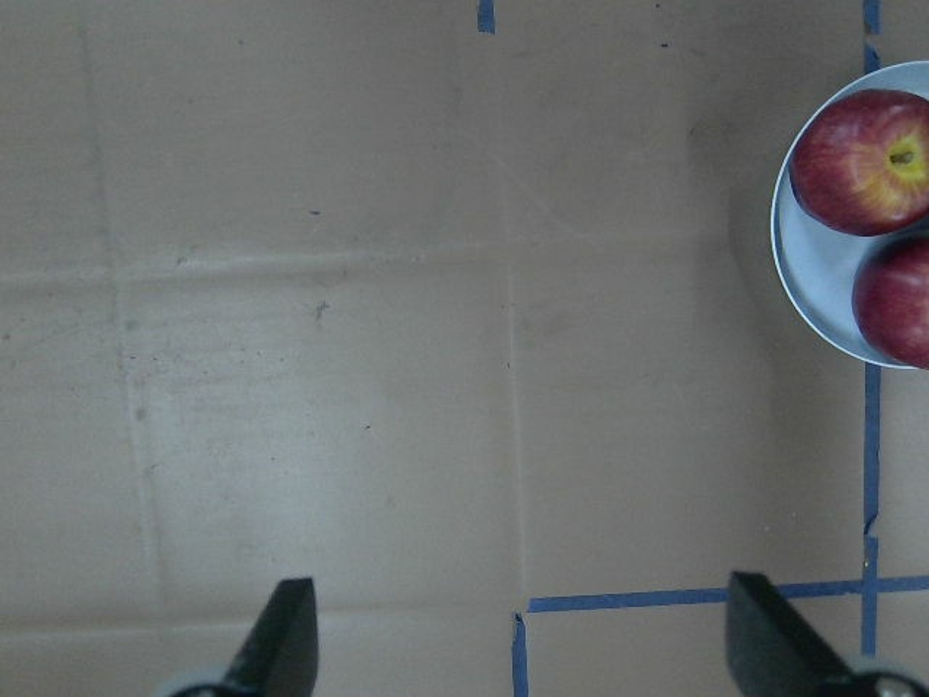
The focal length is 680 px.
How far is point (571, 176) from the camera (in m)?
0.425
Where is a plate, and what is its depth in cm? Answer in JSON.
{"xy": [817, 260], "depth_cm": 41.8}
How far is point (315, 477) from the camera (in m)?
0.445
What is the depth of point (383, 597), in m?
0.452
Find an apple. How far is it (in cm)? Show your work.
Pixel: (860, 160)
Edges: (858, 92), (858, 234)
Size in pixels = 234 - 92 = 142 px
True size ≈ 7.7 cm
Depth = focal length · true size / size in pixels = 680 · 7.7 / 142 = 36.9 cm
